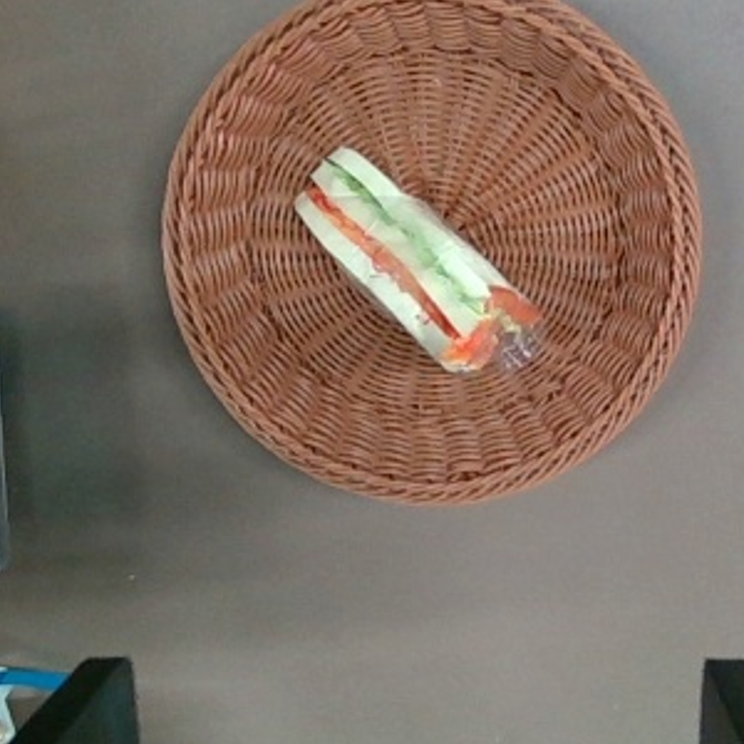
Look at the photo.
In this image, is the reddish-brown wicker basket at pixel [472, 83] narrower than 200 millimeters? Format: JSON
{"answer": false}
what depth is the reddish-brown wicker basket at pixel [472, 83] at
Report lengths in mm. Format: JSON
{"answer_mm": 538}
